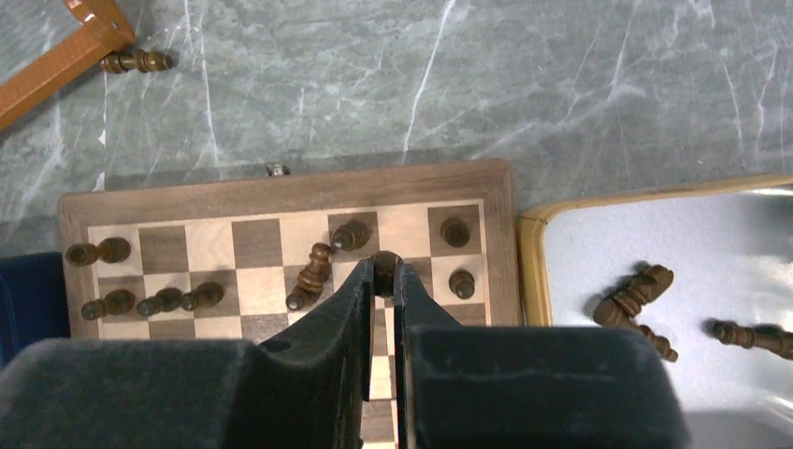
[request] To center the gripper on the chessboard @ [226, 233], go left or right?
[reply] Left.
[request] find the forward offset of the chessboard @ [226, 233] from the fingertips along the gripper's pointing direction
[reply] 7.6 cm.
